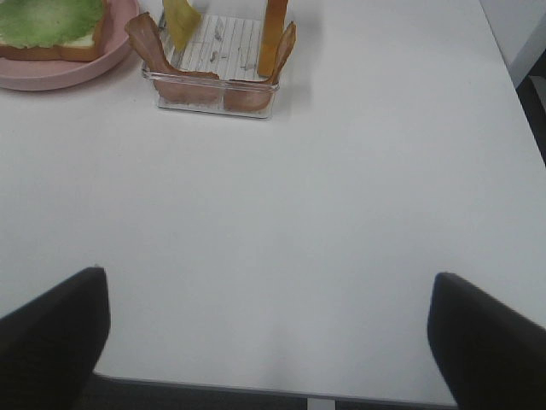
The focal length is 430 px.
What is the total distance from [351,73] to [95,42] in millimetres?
286

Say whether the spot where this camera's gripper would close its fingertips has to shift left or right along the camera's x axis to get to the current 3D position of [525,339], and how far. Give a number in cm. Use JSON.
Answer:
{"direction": "right", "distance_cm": 4.9}

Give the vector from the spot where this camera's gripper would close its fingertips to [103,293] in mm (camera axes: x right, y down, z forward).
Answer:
(-45, -3, -6)

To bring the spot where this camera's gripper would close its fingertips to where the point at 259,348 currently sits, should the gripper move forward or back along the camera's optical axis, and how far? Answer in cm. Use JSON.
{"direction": "forward", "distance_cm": 19.2}

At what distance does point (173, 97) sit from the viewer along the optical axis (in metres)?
0.433

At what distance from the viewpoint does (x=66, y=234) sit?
13.86 inches

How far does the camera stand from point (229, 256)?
352 mm

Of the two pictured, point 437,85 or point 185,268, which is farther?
point 437,85

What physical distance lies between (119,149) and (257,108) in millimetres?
141

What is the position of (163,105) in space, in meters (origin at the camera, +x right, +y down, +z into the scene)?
(-0.113, -0.086, 0.440)

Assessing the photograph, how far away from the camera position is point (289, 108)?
0.456 meters

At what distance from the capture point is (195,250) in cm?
35.3

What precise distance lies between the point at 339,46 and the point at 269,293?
32.7 cm

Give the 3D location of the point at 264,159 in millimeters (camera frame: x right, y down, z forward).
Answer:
(-9, -29, 414)

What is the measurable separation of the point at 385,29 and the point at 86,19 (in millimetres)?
355

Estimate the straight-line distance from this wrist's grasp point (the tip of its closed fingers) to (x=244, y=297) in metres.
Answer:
0.221

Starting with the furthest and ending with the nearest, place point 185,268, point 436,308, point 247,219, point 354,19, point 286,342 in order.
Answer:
1. point 354,19
2. point 247,219
3. point 185,268
4. point 286,342
5. point 436,308

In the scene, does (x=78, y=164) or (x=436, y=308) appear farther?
(x=78, y=164)

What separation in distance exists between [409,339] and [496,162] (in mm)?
217

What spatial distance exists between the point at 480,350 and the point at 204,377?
0.793 feet

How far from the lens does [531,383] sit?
80 mm

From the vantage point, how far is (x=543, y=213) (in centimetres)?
40.5

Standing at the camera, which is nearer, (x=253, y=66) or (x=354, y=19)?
(x=253, y=66)

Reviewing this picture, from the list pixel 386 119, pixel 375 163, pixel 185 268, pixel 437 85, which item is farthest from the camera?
pixel 437 85

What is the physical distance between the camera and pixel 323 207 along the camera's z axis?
38.7 centimetres

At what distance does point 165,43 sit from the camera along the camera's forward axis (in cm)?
47.2

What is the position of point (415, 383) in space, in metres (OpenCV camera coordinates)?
(0.102, 0.139, 0.307)
